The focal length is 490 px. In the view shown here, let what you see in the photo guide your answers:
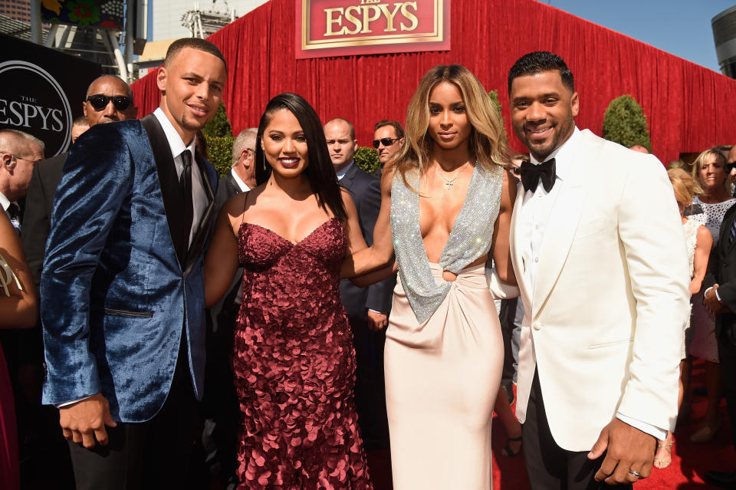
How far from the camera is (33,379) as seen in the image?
262 cm

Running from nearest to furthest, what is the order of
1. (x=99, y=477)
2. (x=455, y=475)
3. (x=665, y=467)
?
(x=99, y=477) < (x=455, y=475) < (x=665, y=467)

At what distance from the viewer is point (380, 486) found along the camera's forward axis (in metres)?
3.02

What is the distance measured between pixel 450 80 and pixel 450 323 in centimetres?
102

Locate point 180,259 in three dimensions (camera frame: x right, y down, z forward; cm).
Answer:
(-69, 5, 181)

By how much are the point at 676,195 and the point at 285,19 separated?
50.7 feet

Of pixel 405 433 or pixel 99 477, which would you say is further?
pixel 405 433

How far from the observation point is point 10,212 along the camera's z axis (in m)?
2.94

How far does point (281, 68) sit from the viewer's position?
55.1 ft

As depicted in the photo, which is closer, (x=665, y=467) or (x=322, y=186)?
(x=322, y=186)

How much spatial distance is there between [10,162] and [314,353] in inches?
86.5

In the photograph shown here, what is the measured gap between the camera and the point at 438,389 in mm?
2096

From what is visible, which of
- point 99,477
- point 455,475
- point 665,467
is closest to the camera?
point 99,477

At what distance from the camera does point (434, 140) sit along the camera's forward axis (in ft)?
7.46

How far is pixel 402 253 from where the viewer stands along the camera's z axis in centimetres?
217

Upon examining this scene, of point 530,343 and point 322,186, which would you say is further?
point 322,186

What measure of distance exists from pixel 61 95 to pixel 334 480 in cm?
485

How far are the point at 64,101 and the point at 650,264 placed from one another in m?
5.56

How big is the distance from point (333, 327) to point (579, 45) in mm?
16299

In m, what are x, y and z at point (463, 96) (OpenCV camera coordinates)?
(0.40, -0.63, 2.08)

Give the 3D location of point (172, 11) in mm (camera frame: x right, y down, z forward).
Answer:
(-17851, -21309, 44844)

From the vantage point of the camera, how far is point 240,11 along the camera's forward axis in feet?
129

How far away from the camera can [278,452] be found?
2.20 m
